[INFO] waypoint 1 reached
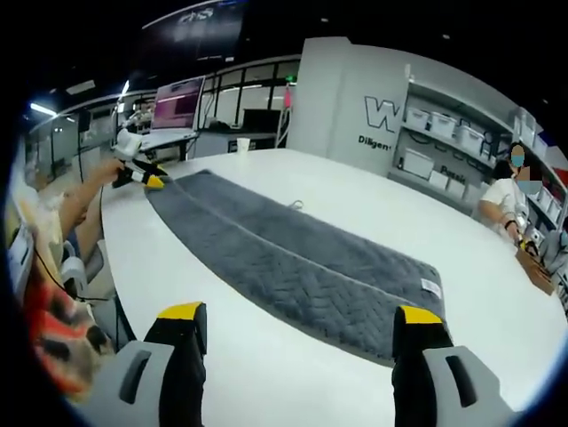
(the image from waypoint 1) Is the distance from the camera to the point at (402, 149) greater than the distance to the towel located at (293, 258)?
Yes
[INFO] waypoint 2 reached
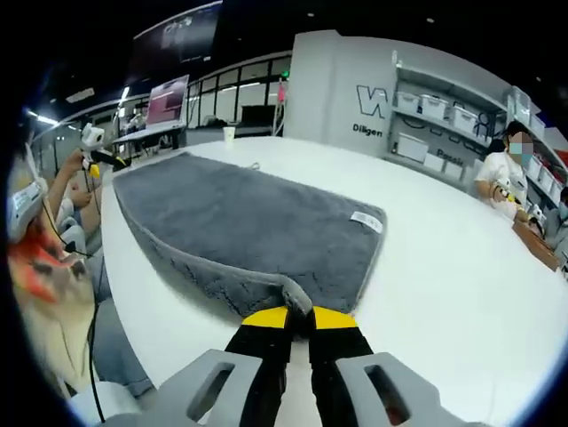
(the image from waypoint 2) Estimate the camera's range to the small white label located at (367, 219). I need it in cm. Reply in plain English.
Maybe 28.6 cm.
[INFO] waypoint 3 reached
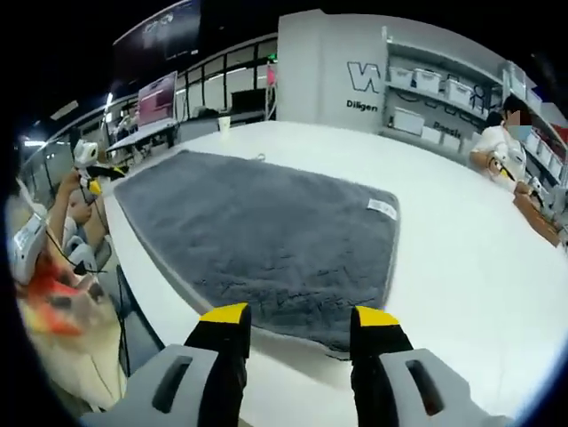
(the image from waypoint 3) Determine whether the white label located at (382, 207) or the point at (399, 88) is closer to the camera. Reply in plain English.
That would be the white label located at (382, 207).
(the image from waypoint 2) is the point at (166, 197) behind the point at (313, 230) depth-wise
Yes
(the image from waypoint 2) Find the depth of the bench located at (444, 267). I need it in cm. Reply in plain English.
20.4 cm from the camera.
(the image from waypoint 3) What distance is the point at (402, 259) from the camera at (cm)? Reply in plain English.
Roughly 20.4 cm from the viewpoint.
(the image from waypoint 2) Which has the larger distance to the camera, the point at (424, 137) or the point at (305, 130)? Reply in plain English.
The point at (305, 130) is further.
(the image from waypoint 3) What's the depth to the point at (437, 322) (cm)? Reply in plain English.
Maybe 13.0 cm.
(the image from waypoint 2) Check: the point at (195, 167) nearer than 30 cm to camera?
No
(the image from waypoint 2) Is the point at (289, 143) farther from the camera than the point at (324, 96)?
No
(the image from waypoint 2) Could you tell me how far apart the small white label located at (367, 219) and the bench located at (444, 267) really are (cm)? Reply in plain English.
Around 14.8 cm.
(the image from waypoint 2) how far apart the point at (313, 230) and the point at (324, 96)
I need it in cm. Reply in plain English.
roughly 283.8 cm
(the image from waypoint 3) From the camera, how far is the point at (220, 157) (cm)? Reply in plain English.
Somewhere near 51.1 cm.
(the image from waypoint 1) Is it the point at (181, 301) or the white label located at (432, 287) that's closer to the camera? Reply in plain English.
The point at (181, 301) is closer to the camera.
